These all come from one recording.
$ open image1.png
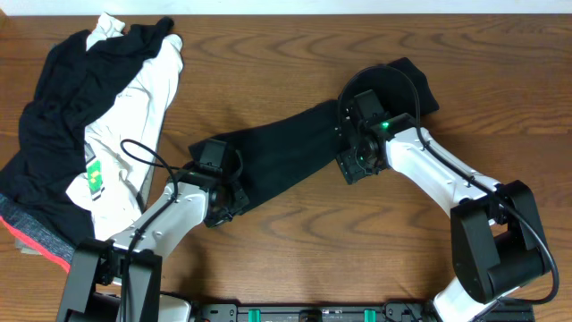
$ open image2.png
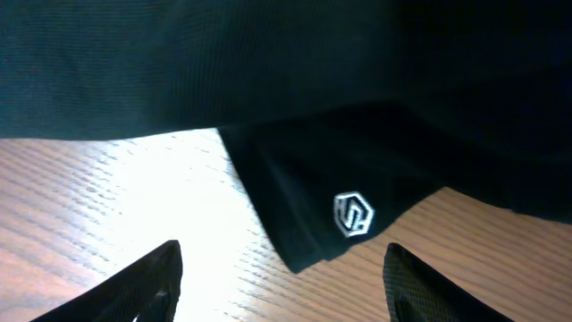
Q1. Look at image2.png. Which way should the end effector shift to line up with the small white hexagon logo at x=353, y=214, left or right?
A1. With respect to the fingers, the small white hexagon logo at x=353, y=214 is located on the right.

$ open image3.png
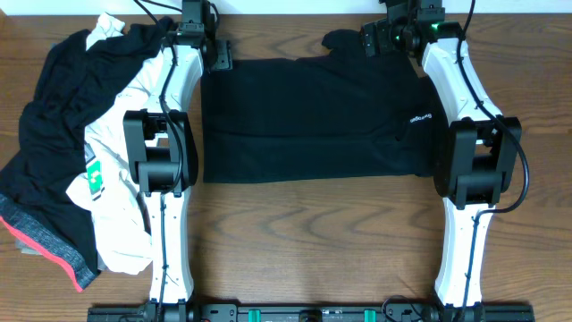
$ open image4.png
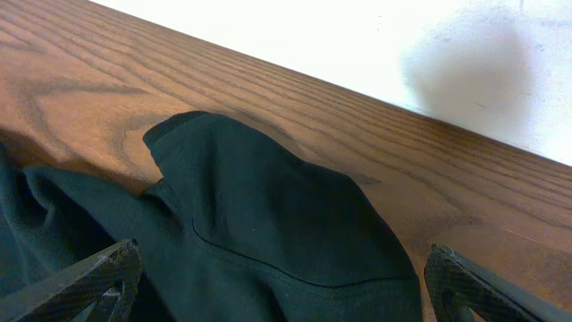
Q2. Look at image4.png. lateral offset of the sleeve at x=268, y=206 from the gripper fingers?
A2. Laterally, the sleeve at x=268, y=206 lies away from the gripper tips by 0.011 m left.

